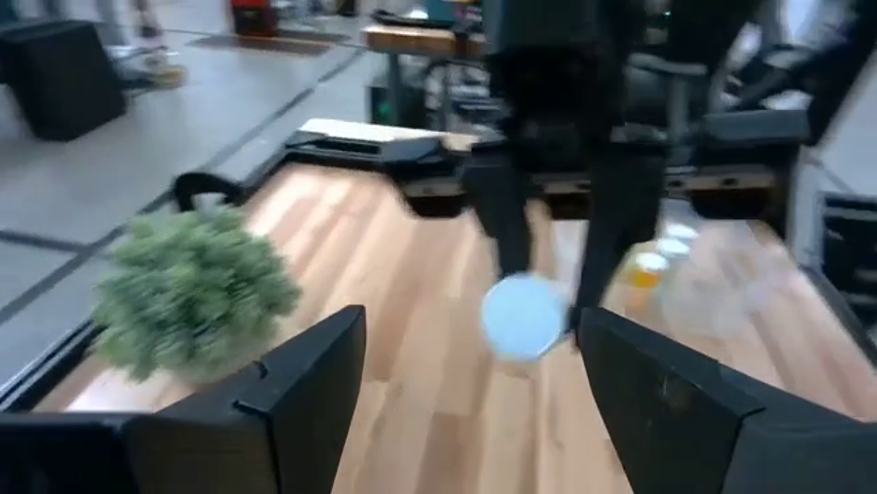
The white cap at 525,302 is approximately 0.03 metres in width.
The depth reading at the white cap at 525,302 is 0.15 metres.
